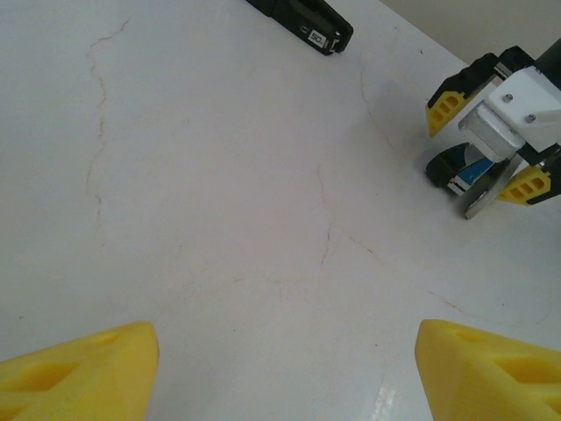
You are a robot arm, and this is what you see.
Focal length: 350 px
For this image, determine the depth of the stapler at x=469, y=175. (in meters)
0.310 m
How far should you strafe to line up with the stapler at x=469, y=175, in meters?
0.167 m to the right
